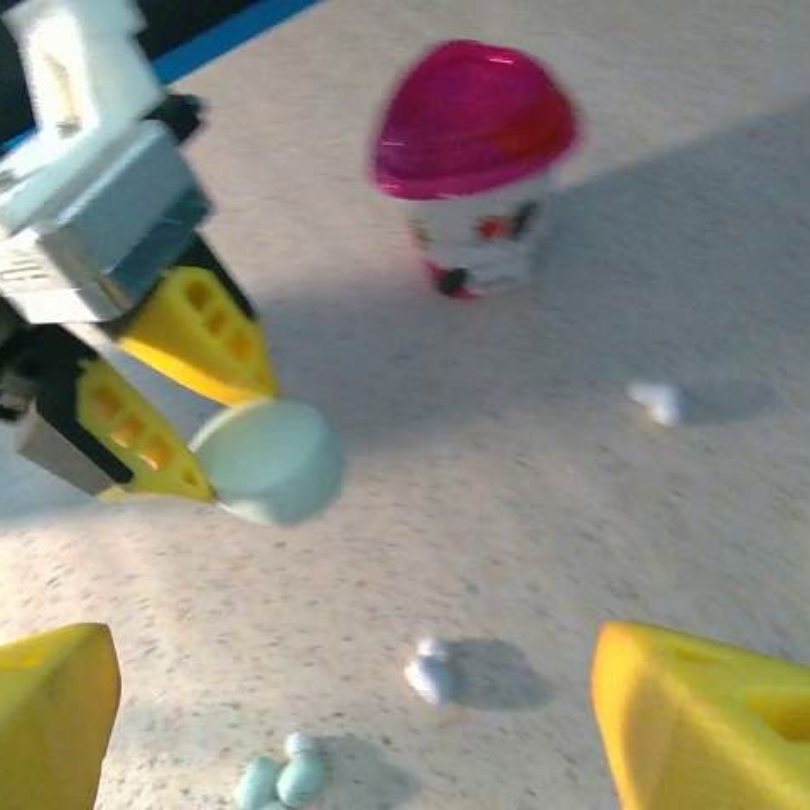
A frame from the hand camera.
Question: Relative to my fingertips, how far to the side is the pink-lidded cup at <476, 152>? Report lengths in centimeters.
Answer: 5.8 centimeters right

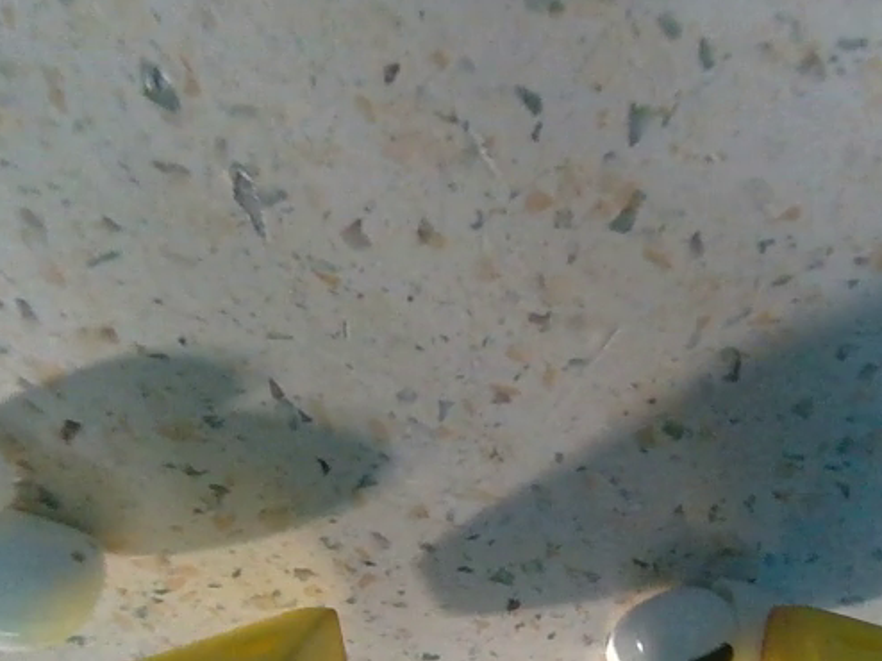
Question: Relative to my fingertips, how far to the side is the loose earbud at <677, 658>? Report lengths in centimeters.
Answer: 1.6 centimeters right

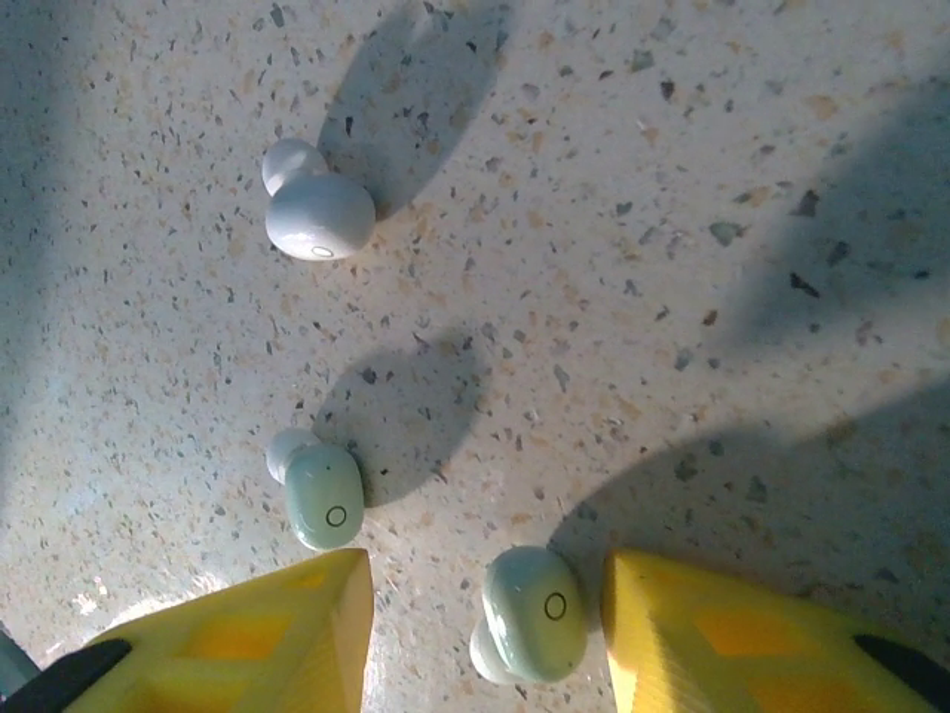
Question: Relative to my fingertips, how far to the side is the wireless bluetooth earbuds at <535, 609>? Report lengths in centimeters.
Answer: 0.8 centimeters right

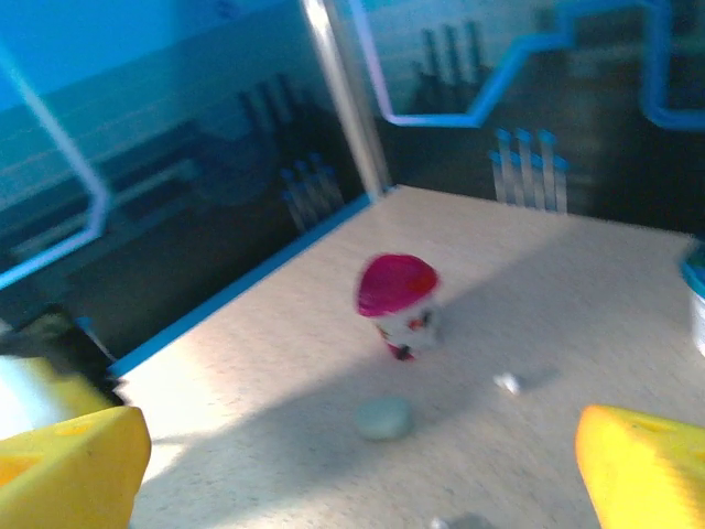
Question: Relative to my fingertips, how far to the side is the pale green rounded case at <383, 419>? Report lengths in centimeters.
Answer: 2.8 centimeters right

